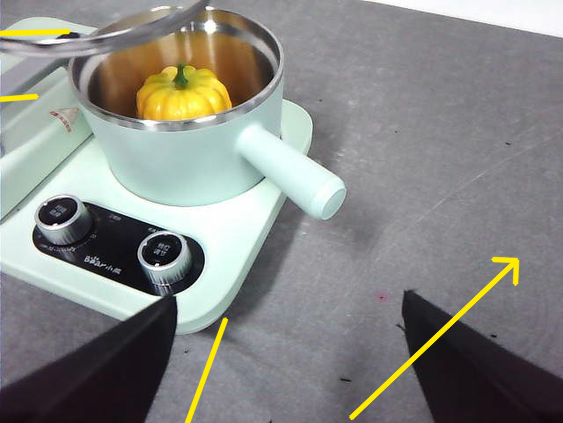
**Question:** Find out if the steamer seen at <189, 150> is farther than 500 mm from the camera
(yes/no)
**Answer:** no

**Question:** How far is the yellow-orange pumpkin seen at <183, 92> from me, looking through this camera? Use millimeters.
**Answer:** around 330 mm

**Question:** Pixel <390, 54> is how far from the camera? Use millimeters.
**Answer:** around 583 mm

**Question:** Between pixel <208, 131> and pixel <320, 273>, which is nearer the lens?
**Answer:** pixel <208, 131>

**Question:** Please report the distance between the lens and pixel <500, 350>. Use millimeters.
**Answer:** around 86 mm

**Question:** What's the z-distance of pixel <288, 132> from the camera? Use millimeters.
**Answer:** around 384 mm

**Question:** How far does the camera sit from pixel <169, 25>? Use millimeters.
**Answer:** around 271 mm

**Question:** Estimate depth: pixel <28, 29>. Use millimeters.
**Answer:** around 422 mm

